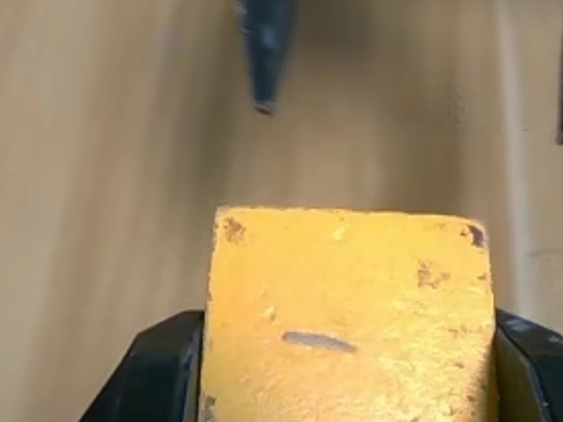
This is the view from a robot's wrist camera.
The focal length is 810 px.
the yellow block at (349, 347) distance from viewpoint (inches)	4
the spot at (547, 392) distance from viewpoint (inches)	4
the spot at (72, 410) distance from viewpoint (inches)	10
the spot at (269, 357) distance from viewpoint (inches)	4
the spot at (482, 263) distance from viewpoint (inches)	4
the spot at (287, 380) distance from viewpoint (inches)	4
